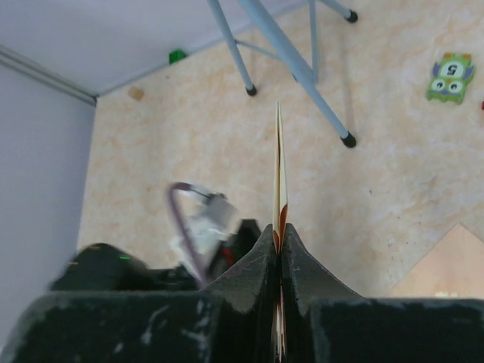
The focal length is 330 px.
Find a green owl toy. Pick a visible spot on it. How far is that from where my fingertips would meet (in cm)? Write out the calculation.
Where the fingertips would meet: pixel (280, 228), depth ~ 14.9 cm
Green owl toy: pixel (453, 72), depth ~ 46.5 cm
Forward = object depth - fingertip depth = 46.5 - 14.9 = 31.6 cm
Right of the fingertips ~ 23.8 cm
Down from the fingertips ~ -17.8 cm
Distance = sqrt(forward**2 + right**2 + down**2) = sqrt(31.6**2 + 23.8**2 + (-17.8)**2) = 43.4 cm
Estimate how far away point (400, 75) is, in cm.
52.1
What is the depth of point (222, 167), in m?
0.645
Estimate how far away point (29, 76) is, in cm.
82.5
